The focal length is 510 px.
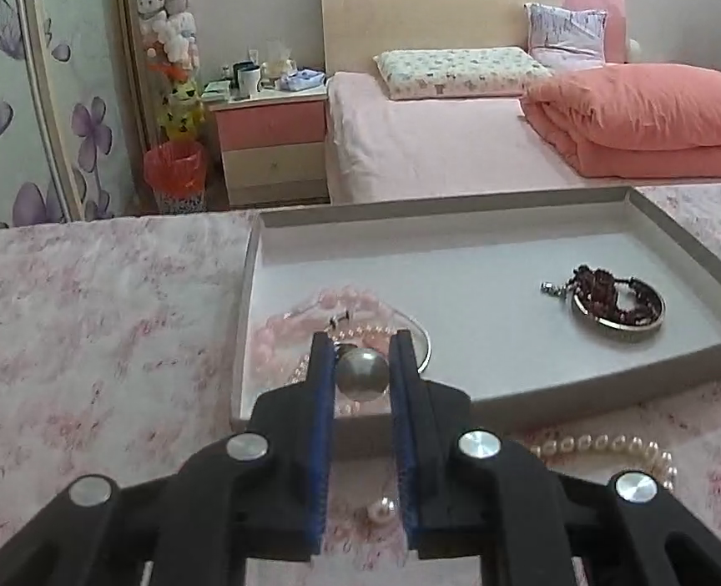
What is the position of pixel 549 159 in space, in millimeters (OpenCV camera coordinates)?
(539, -367, 1351)

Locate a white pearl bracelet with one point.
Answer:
[615,447]

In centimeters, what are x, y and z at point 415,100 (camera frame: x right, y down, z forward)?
(20.8, -71.0, 180.1)

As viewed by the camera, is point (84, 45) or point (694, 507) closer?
point (694, 507)

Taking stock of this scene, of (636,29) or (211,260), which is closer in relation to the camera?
(211,260)

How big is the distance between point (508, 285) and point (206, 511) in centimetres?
32.3

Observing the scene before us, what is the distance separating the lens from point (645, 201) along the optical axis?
1.300 ft

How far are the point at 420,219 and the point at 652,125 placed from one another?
1.065 m

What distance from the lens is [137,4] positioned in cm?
172.7

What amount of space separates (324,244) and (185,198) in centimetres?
175.8

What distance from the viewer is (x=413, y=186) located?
1224 millimetres

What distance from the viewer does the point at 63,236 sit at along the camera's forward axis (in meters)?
0.446

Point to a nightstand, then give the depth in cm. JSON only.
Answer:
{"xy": [273, 147], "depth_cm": 201.9}

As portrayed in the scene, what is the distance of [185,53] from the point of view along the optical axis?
6.229ft

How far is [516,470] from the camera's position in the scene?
0.245ft

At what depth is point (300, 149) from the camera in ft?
6.667

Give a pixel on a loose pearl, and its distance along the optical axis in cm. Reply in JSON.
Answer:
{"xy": [383, 510], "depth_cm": 21.9}

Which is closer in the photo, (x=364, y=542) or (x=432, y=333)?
(x=364, y=542)

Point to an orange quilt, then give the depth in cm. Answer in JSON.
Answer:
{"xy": [648, 122], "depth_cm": 112.0}

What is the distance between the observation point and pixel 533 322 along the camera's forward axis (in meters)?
0.325

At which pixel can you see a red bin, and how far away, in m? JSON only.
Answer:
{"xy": [174, 176], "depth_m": 1.931}

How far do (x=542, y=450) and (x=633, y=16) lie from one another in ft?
9.097

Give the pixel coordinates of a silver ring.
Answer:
(619,310)
